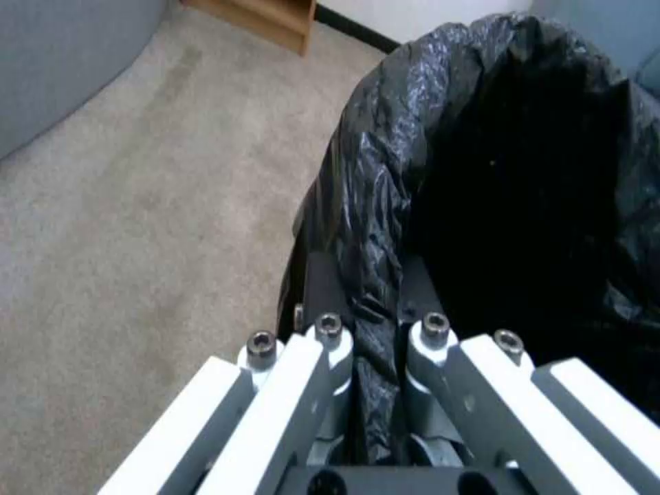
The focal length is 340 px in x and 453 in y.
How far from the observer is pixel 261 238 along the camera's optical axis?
617 millimetres

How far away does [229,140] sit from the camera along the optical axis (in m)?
0.739

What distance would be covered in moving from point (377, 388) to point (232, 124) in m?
0.763

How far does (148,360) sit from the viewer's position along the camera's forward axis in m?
0.434

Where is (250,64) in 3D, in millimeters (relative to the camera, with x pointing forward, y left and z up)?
(964, 232, 394)

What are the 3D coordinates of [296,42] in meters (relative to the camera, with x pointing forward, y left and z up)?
(1.095, 0.113, 0.501)

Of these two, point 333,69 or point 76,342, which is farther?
point 333,69

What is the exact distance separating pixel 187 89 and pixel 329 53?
579 millimetres

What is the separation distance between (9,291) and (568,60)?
23.32 inches

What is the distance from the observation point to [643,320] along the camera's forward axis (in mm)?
175

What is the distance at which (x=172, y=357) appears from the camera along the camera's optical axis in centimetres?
44.6

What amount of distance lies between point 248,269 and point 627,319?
0.488 meters

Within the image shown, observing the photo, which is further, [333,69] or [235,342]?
[333,69]

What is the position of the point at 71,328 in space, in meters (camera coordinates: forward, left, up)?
(0.422, 0.330, -0.078)

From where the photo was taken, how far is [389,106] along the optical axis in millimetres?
124

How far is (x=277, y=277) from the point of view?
577mm

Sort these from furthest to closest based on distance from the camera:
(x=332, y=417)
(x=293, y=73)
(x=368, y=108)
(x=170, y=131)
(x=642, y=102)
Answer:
(x=293, y=73)
(x=170, y=131)
(x=642, y=102)
(x=368, y=108)
(x=332, y=417)

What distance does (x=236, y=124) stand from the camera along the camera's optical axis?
783mm

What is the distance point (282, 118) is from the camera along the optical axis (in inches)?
33.92

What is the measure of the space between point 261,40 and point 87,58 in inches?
22.09

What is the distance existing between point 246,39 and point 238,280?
727mm

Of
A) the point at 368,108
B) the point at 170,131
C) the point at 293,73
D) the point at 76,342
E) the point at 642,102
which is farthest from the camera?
the point at 293,73

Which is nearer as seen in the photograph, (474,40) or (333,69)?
(474,40)
